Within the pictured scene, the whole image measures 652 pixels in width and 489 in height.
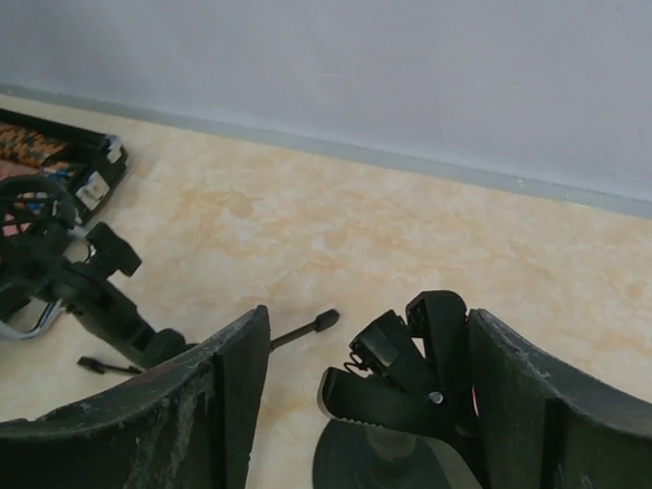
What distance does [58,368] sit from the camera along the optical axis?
1.306ft

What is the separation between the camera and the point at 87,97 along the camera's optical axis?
610mm

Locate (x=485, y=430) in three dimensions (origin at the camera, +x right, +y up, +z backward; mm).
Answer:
(41, -48, -121)

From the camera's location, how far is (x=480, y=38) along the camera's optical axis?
378 millimetres

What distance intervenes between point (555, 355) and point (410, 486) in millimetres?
151

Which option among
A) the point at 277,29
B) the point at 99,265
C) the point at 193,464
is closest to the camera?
the point at 193,464

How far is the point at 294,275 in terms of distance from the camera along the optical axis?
423mm

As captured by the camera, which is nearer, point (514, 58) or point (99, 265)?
point (99, 265)

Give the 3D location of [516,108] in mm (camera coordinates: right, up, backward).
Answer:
(172, 122, -420)

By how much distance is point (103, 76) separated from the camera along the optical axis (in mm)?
575

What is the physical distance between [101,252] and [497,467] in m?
0.177

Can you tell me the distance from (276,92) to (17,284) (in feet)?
1.135

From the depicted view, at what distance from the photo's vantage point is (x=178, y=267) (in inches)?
17.32

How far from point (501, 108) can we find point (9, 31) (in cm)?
53.1

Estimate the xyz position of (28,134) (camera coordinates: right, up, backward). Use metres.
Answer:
(-0.283, 0.105, -0.497)

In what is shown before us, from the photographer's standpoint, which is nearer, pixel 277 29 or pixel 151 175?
pixel 277 29

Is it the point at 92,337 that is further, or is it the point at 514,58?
the point at 92,337

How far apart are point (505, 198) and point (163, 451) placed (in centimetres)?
42.3

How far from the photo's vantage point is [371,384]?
13.2 centimetres

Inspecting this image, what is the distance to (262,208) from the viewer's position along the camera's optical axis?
46.8cm

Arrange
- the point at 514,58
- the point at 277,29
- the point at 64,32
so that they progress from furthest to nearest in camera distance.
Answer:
the point at 64,32
the point at 277,29
the point at 514,58

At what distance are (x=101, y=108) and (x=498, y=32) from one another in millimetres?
460

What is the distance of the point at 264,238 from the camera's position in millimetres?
448
